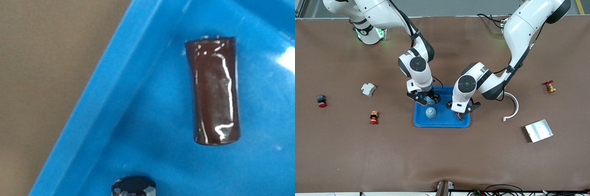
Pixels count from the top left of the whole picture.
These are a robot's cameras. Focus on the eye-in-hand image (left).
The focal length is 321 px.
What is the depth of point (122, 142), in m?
0.22
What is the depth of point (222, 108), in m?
0.18
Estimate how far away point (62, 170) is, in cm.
19.4
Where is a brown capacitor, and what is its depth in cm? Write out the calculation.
Location: (214, 91)
Edge pixels: (209, 37), (216, 145)
Apparent size = √((216 − 209)² + (145 − 37)²) = 108 px
Physical size ≈ 6.1 cm
Depth = focal length × physical size / apparent size = 321 × 6.1 / 108 = 18.1 cm
